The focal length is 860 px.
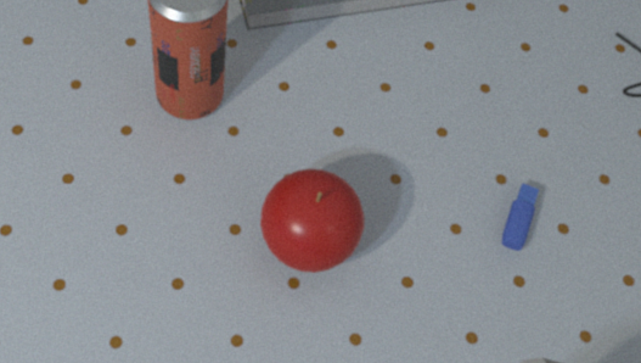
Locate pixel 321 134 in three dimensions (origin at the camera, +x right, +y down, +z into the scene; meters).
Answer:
(0.001, -0.036, 0.666)

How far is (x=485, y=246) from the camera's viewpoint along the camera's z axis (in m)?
0.642

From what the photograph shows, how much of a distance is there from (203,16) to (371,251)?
8.29 inches

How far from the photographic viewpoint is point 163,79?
61.2cm

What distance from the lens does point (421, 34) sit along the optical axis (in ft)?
2.361

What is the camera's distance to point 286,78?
0.684m

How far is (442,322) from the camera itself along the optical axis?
61.2 cm

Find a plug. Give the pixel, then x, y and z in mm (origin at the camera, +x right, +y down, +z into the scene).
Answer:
(519, 218), at (146, 27, 641)

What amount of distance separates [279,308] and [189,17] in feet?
0.688

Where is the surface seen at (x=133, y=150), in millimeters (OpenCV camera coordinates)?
(-142, -23, 639)

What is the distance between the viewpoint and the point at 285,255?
575mm

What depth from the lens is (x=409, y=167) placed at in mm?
663

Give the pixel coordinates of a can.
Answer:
[189, 35]

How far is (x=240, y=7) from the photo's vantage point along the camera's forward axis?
27.92 inches
